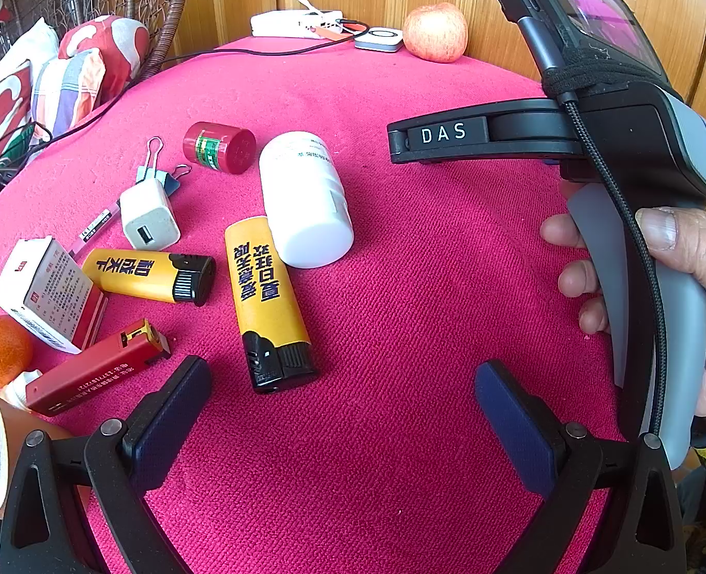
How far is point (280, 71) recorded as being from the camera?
286mm

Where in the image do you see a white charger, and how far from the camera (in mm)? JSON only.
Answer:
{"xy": [148, 217], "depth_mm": 126}

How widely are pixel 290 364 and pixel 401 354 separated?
4.2 centimetres

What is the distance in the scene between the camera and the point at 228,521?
8.1 cm

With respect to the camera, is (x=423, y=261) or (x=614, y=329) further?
(x=423, y=261)

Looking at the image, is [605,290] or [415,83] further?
[415,83]

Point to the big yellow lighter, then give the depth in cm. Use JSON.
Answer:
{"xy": [270, 299], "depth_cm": 11.5}

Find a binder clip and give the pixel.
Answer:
[162, 176]

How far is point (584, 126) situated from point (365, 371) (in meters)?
0.11

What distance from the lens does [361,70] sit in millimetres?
285

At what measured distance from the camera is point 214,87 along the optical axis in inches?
10.47

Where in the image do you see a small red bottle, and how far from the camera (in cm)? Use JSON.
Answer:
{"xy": [219, 148], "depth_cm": 15.7}

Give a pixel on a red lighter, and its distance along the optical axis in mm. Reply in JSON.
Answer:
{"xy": [99, 369], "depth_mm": 92}

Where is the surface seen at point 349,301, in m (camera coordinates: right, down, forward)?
(-0.001, 0.006, 0.131)

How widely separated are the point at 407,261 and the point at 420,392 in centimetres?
6.1

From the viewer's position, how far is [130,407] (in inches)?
3.90

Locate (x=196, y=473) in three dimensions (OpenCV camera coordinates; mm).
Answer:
(-55, 67, 89)

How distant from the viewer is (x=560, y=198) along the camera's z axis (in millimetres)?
178

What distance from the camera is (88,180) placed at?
0.18 metres

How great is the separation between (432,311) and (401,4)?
0.48m

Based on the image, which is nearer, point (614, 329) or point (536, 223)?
point (614, 329)

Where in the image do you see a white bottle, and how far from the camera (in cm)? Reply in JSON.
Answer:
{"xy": [306, 201], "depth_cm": 11.9}

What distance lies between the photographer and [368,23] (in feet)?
1.26
